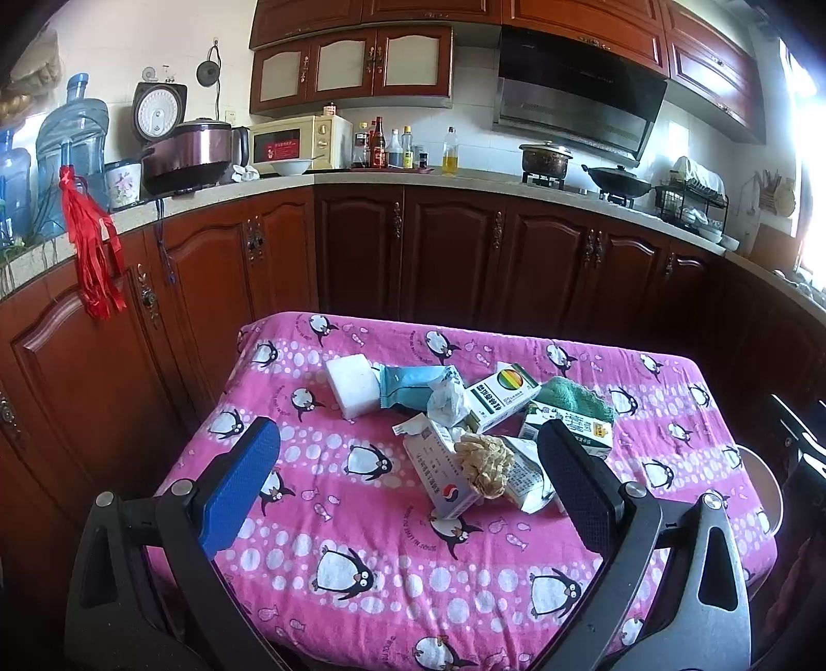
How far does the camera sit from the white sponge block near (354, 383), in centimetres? 41 cm
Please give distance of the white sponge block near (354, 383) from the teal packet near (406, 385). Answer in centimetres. 7 cm
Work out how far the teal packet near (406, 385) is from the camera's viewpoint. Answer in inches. 15 in
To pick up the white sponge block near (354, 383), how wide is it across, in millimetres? 61 mm
